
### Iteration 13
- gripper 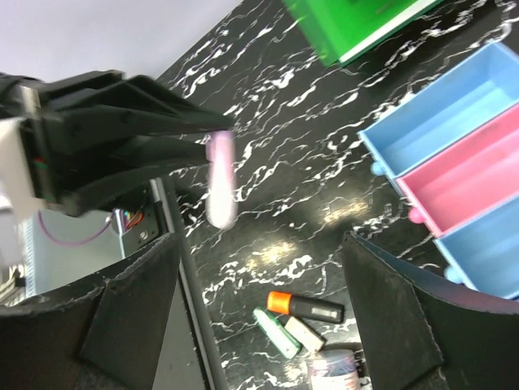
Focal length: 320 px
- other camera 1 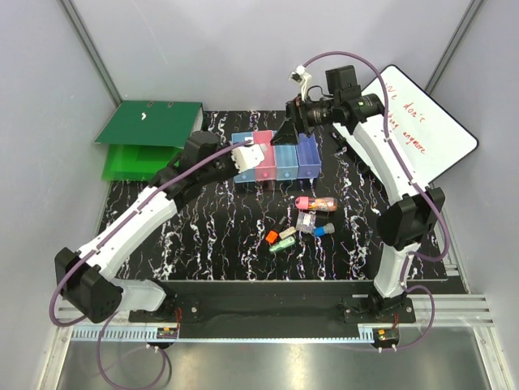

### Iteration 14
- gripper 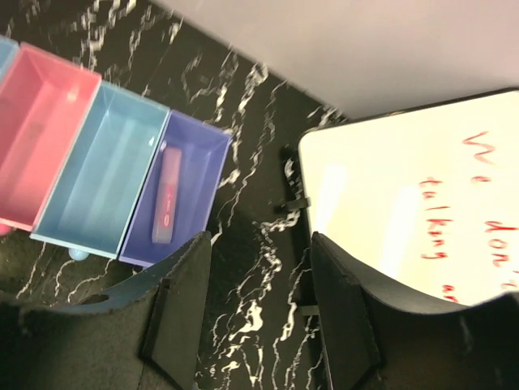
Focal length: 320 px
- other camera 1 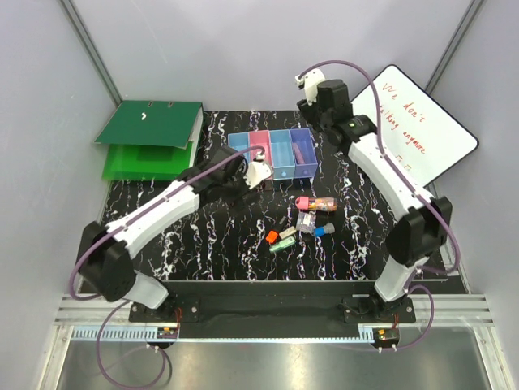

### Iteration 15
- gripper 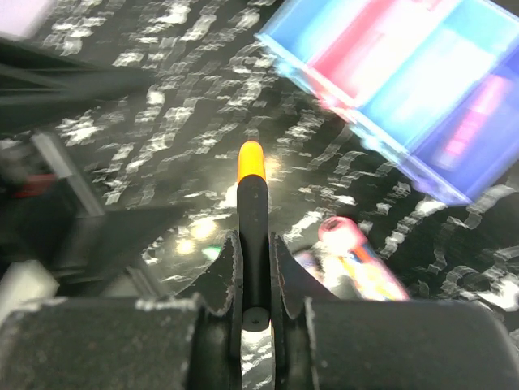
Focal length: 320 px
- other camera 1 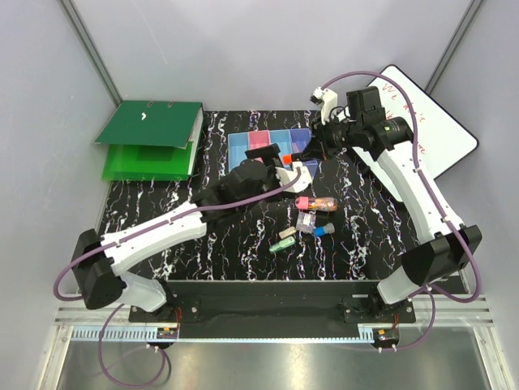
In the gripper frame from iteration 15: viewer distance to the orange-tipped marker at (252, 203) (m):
0.152
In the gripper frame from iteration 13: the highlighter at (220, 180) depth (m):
0.194
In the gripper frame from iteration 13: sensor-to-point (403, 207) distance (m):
0.411
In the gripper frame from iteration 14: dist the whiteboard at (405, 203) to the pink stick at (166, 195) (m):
0.303
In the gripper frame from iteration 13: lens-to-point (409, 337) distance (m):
0.080
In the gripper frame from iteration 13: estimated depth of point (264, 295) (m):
0.481
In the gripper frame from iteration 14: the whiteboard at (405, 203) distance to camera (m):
0.414
